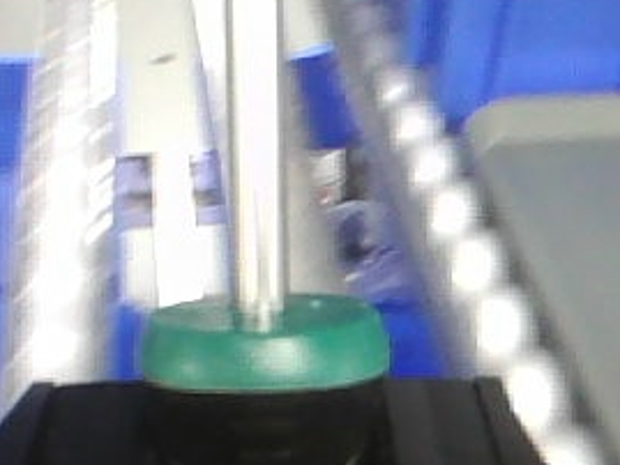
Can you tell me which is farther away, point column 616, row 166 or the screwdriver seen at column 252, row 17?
I think point column 616, row 166.

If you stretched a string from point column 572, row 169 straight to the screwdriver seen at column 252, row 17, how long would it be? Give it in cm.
My estimate is 41.9 centimeters.

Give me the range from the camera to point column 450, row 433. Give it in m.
0.105 meters, roughly.

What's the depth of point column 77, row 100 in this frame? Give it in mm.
Close to 552 millimeters.

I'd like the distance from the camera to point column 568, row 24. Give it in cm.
Around 52.0 centimeters.

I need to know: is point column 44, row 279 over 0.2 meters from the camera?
Yep.

